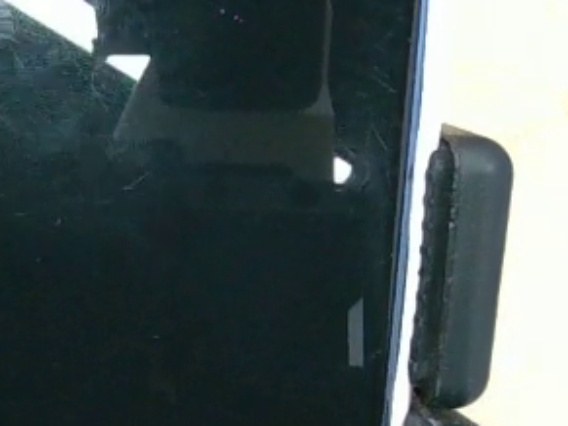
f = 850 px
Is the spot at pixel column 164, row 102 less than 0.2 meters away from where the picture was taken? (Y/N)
Y
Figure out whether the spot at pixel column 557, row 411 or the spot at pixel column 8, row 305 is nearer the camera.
the spot at pixel column 8, row 305
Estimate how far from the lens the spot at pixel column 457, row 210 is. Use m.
0.108 meters
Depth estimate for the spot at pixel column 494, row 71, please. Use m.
0.369 meters
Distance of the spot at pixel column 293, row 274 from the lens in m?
0.109 meters
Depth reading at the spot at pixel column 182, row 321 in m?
0.108 meters
